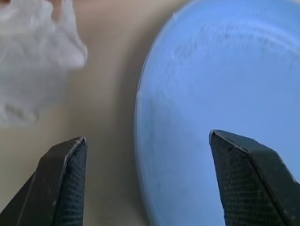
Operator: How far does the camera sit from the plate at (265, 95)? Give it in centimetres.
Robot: 21.7
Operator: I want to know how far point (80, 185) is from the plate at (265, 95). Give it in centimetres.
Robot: 16.4
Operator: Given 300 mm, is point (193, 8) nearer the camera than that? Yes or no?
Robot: yes
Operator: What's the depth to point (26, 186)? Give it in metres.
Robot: 0.067
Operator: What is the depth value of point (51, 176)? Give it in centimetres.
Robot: 7.0
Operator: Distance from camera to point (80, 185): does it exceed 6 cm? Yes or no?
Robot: yes
